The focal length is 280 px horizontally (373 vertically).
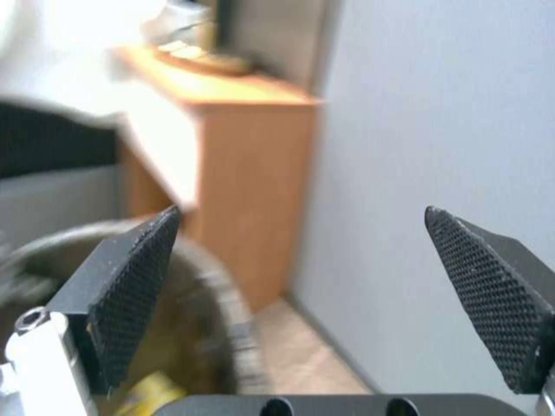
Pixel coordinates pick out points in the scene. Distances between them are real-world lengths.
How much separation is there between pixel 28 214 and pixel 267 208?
0.579 m

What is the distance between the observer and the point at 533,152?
0.405 m

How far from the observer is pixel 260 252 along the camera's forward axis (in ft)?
1.857

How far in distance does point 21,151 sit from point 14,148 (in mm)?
11

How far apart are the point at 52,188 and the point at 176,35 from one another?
0.399 meters

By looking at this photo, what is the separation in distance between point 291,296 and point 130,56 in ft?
1.737

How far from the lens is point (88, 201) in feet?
2.362

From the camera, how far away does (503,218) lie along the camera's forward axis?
44.2 centimetres

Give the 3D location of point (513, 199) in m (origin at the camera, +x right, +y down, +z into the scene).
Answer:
(0.359, -0.009, 0.428)

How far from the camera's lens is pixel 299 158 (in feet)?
1.728

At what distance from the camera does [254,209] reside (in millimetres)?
525

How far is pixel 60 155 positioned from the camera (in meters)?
0.659

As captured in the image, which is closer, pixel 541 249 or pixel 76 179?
pixel 541 249

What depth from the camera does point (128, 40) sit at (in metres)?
0.630

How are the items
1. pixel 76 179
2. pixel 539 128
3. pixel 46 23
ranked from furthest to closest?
pixel 76 179, pixel 46 23, pixel 539 128

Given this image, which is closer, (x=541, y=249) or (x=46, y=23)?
(x=541, y=249)

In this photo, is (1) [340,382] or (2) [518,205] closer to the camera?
(2) [518,205]

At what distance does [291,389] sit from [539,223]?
0.457 meters

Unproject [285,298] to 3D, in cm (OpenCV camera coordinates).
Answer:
(1.7, 16.5, 68.0)

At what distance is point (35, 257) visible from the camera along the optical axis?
24.9cm

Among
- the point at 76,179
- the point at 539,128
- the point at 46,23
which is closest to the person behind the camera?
the point at 539,128

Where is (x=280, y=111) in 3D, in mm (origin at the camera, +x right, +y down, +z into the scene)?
(4, -118, 464)

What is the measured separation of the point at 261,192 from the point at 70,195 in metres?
0.512
